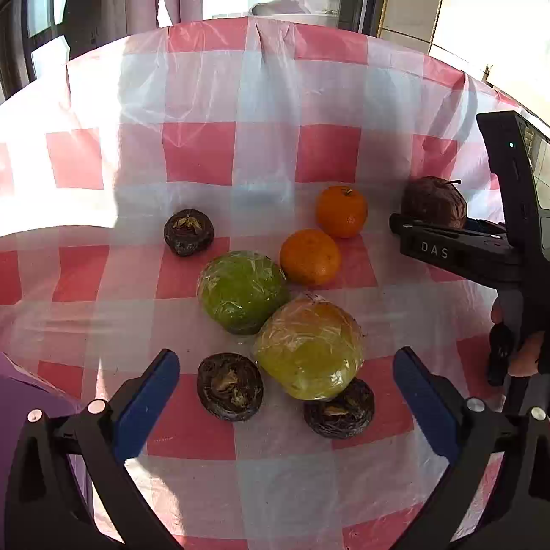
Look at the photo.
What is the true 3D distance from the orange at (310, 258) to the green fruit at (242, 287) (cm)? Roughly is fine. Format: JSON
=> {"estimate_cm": 5}
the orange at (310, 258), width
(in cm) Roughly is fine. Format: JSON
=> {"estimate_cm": 4}
